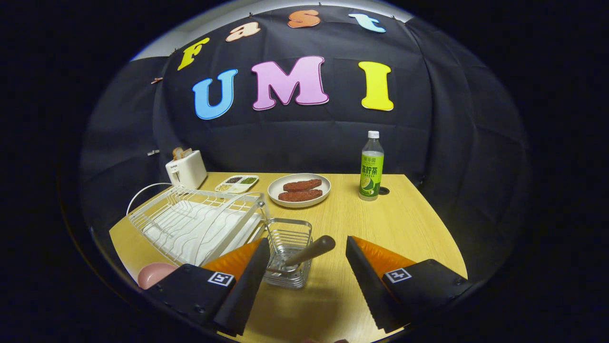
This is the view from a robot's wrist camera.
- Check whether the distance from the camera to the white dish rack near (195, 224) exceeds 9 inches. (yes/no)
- Yes
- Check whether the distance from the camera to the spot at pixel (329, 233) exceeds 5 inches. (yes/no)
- Yes
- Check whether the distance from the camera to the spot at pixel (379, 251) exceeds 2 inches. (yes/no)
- Yes
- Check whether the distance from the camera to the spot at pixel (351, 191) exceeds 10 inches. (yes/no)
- Yes
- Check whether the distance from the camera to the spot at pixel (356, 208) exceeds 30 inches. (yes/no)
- No
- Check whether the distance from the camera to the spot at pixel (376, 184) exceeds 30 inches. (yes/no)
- No
